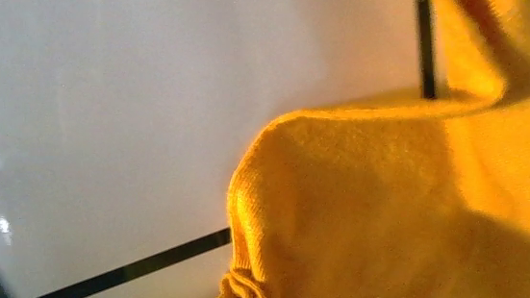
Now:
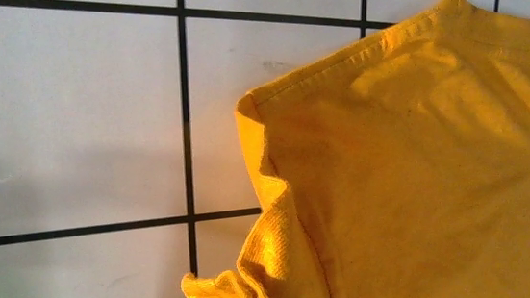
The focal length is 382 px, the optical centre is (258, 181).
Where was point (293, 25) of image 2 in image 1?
out of view
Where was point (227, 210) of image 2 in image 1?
[107, 269]
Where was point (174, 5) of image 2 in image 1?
out of view
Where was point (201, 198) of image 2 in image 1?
[23, 262]
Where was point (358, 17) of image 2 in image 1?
out of view
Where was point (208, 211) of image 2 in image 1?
[57, 286]
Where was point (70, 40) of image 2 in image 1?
out of view
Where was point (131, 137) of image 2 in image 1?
out of view
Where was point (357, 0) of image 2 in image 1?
out of view
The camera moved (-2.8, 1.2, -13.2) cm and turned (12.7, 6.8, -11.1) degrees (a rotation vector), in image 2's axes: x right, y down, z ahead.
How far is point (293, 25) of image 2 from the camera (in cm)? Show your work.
Match in image 1: out of view, so can't triangulate
Depth ≈ 19.4 cm
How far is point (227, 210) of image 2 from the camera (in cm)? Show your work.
Match in image 1: (107, 269)
Lens distortion: small
With the camera's turn undone = (107, 269) rotated by (-12.7, -6.8, 11.1) degrees = (13, 332)
Shift in x = 13 − 227 = -214 px
Pixels from centre = 13 − 258 = -245 px
Depth = (focal length × move right − pixels from centre × move ahead) / shift = (382 × (-2.8) − (-245) × (-13.2)) / (-214) = (-1069.6 − 3234) / (-214) = -4303.6 / (-214) = 20.1 cm
